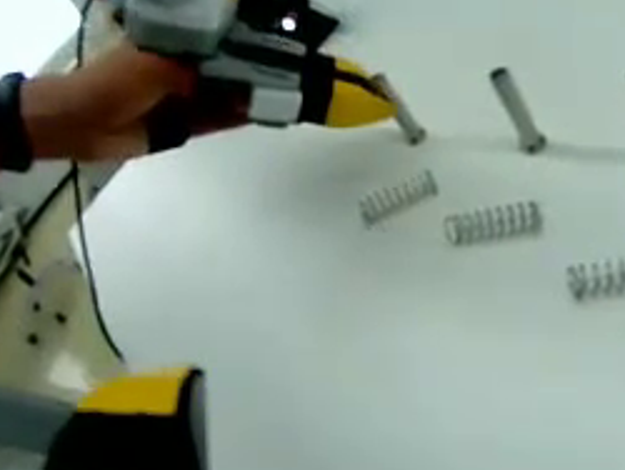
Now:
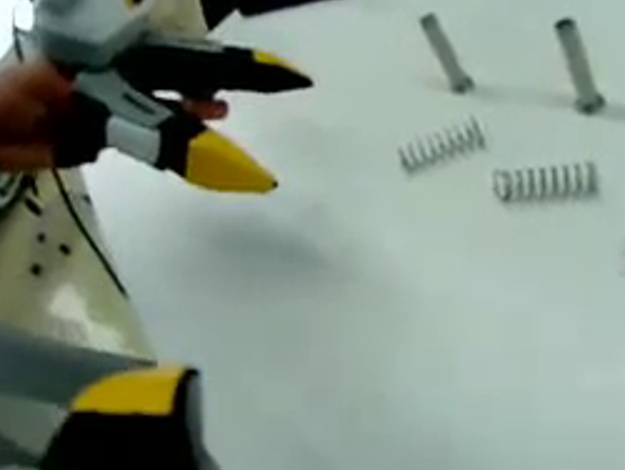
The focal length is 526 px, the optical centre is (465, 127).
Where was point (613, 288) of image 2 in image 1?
[558, 316]
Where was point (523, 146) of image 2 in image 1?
[473, 190]
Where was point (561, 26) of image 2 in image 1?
[496, 75]
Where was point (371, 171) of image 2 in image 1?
[335, 223]
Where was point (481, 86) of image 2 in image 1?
[433, 136]
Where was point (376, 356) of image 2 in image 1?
[347, 394]
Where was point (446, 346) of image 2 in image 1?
[409, 380]
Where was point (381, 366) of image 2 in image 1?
[352, 403]
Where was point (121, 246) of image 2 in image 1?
[112, 309]
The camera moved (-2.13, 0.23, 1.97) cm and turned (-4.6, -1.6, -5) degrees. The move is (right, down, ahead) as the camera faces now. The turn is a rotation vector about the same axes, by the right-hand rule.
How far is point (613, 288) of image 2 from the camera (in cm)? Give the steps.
Same point in image 1: (558, 316)
Lens distortion: too large to triangulate
Depth: about 20.9 cm
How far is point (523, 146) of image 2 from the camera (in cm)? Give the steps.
Same point in image 1: (473, 190)
Lens distortion: small
Without the rotation = (473, 190) rotated by (4.6, 1.6, 5) degrees = (484, 149)
Parallax in x = 484 - 523 = -39 px
Pixels from centre = 484 - 465 = 19 px
Depth = (focal length * move right - pixels from centre * move ahead) / parallax = (526 * (-2.13) - 19 * 1.97) / (-39) = (-1120.38 - 37.43) / (-39) = -1157.81 / (-39) = 29.7 cm
